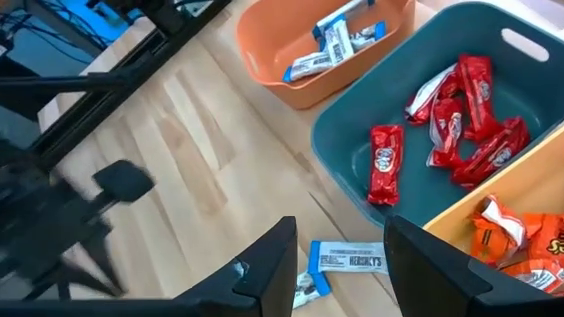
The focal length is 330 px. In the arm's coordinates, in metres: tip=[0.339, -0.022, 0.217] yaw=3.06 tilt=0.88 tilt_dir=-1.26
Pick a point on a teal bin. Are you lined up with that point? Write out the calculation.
Teal bin: at (541, 88)
Where the gripper would land if lowered straight down: (432, 292)
Offset right in the picture ≈ 0.120 m
Offset up in the picture ≈ 0.164 m
Picture right, in the arm's axes = (cos(yaw), sin(yaw)) = (cos(3.06), sin(3.06)) = (-0.997, 0.082)
Picture up, in the arm's axes = (-sin(yaw), cos(yaw)) = (-0.082, -0.997)
Move = offset right · picture right + offset up · picture up = 0.120 · (-0.997, 0.082) + 0.164 · (-0.082, -0.997) = (-0.133, -0.154) m
Goal = tip + move = (0.339, -0.022) + (-0.133, -0.154) = (0.206, -0.176) m
Length of the move = √((-0.133)² + (-0.154)²) = 0.203 m
Lined up (within 0.02 m)? 0.203 ≥ 0.02, so no
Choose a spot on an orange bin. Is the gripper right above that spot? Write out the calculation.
Orange bin: at (276, 23)
Where the gripper would land if lowered straight down: (432, 292)
Offset right in the picture ≈ -0.146 m
Offset up in the picture ≈ 0.342 m
Picture right, in the arm's axes = (cos(yaw), sin(yaw)) = (cos(3.06), sin(3.06)) = (-0.997, 0.082)
Picture up, in the arm's axes = (-sin(yaw), cos(yaw)) = (-0.082, -0.997)
Move = offset right · picture right + offset up · picture up = -0.146 · (-0.997, 0.082) + 0.342 · (-0.082, -0.997) = (0.118, -0.353) m
Goal = tip + move = (0.339, -0.022) + (0.118, -0.353) = (0.457, -0.375) m
Length of the move = √(0.118² + (-0.353)²) = 0.372 m
Lined up (within 0.02 m)? 0.372 ≥ 0.02, so no
